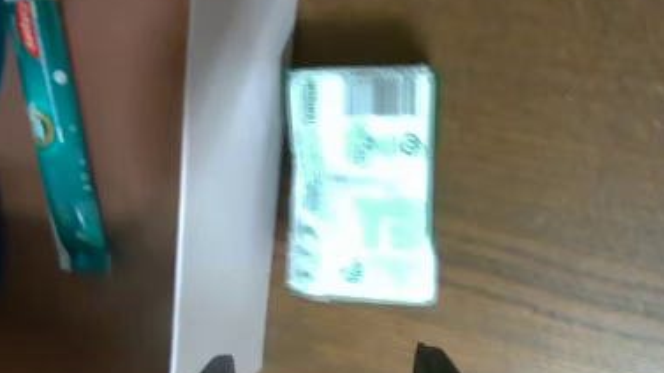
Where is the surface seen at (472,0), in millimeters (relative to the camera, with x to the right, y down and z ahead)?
(53, -71, 219)

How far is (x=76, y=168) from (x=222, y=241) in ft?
0.341

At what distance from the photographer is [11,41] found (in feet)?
0.836

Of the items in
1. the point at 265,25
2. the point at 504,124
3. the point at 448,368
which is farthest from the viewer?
the point at 504,124

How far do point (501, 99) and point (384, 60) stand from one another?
0.156 ft

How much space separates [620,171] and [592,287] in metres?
0.046

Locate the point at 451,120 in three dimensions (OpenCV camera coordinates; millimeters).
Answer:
(47, -26, 227)

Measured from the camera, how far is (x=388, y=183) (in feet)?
0.673

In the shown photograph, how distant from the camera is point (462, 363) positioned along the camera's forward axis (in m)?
0.243

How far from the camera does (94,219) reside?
0.855 feet

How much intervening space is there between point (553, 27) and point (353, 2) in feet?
0.251

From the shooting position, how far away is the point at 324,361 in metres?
0.257

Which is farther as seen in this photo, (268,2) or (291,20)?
(291,20)

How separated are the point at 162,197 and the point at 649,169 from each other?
200 mm

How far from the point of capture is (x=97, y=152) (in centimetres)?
26.3

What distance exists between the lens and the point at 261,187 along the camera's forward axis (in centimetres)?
22.4

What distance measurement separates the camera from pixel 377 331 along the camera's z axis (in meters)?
0.249

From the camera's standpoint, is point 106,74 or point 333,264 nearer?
point 333,264

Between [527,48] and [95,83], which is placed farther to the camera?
[95,83]

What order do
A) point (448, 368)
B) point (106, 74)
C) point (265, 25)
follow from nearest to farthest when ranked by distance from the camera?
point (448, 368)
point (265, 25)
point (106, 74)

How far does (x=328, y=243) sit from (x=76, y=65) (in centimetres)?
14.7

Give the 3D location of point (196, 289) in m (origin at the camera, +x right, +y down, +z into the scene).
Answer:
(-0.043, 0.032, 0.178)

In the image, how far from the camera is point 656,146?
21.3 cm
